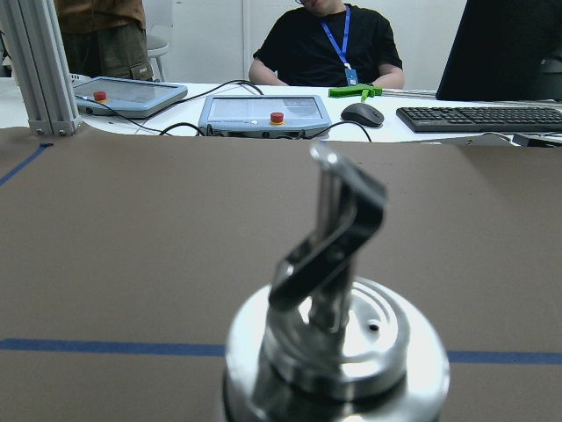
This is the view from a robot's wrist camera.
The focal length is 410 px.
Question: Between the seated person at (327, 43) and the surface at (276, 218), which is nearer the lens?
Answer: That's the surface at (276, 218).

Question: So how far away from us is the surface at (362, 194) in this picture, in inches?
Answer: Depth: 3.9 in.

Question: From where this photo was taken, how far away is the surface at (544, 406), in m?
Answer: Around 0.261 m.

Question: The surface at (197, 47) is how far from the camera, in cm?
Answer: The depth is 235.6 cm.

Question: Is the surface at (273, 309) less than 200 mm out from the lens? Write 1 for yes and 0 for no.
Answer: 1

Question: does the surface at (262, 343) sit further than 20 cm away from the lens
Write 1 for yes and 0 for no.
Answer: 0

